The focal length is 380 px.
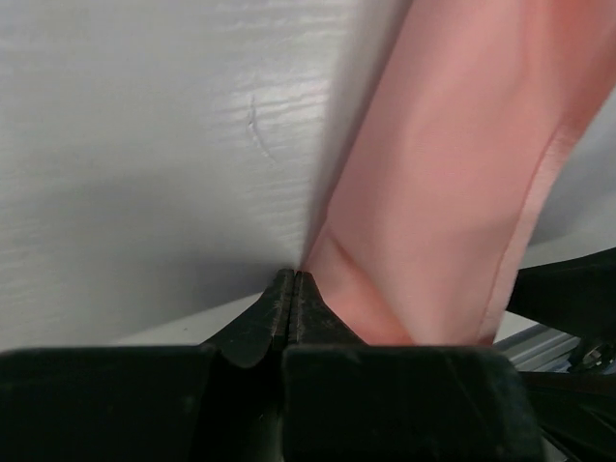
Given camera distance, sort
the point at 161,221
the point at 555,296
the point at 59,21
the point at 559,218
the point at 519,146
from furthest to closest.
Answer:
the point at 559,218
the point at 555,296
the point at 519,146
the point at 161,221
the point at 59,21

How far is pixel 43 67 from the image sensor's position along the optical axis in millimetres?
84

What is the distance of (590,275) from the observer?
0.16 metres

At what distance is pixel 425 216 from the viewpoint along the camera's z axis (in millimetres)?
136

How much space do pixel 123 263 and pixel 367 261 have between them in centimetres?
8.1

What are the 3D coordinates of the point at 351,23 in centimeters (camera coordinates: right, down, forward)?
(1.2, -5.9, 10.7)

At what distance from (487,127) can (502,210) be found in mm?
36

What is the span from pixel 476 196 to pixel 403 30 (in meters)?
0.07

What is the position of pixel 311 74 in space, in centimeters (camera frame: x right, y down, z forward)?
(0.1, -4.6, 11.1)

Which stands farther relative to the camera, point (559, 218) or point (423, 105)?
point (559, 218)

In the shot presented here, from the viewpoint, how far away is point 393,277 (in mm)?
139

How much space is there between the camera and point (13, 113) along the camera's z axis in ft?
0.28

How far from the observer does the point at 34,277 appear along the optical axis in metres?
0.11

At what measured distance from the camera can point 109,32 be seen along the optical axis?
3.36 inches

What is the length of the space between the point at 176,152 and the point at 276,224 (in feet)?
0.14

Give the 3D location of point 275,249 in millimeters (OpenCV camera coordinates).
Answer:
(-12, 7, 141)

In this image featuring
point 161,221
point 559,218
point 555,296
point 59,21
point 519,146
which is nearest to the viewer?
point 59,21

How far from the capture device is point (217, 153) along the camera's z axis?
0.11 m

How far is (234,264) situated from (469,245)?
0.09 metres

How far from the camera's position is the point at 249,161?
117 millimetres

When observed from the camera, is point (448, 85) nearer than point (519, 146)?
Yes

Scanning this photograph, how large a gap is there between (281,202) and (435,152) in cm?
5.4

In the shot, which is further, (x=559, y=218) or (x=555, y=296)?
(x=559, y=218)
